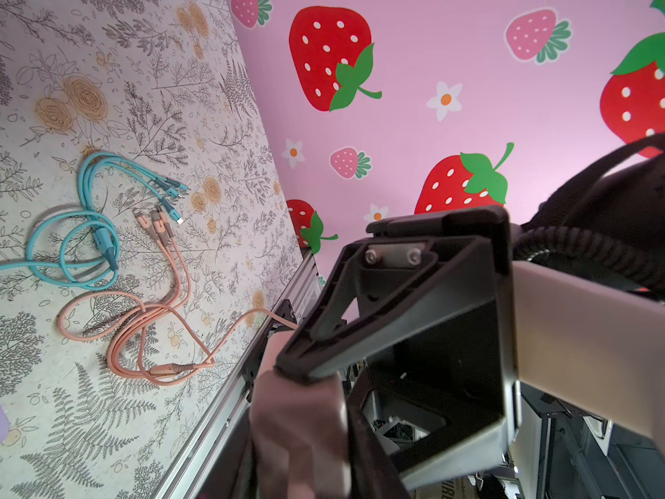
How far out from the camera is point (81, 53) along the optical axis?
10.41 inches

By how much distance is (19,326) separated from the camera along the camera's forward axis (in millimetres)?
193

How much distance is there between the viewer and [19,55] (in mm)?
216

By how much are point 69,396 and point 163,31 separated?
428 millimetres

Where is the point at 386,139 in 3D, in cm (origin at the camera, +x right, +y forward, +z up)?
(11.0, 61.2, 21.8)

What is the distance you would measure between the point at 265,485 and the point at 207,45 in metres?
0.573

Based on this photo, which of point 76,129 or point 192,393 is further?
point 192,393

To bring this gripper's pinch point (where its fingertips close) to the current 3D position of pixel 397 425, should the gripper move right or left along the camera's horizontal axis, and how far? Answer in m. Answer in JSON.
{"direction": "right", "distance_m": 0.041}

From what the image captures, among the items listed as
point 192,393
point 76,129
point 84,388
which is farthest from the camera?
point 192,393

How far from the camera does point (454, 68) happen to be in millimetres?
541

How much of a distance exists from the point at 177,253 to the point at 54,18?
9.34 inches

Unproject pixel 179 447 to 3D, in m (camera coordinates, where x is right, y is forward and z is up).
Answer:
(-0.184, 0.309, -0.222)

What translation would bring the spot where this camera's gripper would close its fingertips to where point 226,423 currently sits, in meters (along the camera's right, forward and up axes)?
(-0.147, 0.292, -0.183)

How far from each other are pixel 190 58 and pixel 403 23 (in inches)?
14.89

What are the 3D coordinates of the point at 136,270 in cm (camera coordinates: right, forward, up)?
(-21.8, 28.9, -2.2)

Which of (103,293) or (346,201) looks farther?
(346,201)

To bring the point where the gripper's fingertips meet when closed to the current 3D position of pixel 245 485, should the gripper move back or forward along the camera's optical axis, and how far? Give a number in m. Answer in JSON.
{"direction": "back", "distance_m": 0.030}

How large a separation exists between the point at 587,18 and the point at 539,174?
22.0 cm

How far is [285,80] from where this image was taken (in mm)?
608

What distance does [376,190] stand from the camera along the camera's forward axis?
659 mm

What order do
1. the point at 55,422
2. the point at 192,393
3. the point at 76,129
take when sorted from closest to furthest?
the point at 55,422
the point at 76,129
the point at 192,393

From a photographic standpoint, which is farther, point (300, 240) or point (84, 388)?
point (300, 240)

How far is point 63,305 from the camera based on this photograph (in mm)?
222

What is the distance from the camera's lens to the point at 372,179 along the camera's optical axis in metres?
0.651

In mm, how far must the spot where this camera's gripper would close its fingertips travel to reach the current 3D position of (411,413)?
52

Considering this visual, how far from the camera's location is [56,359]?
0.212 m

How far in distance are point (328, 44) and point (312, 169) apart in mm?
231
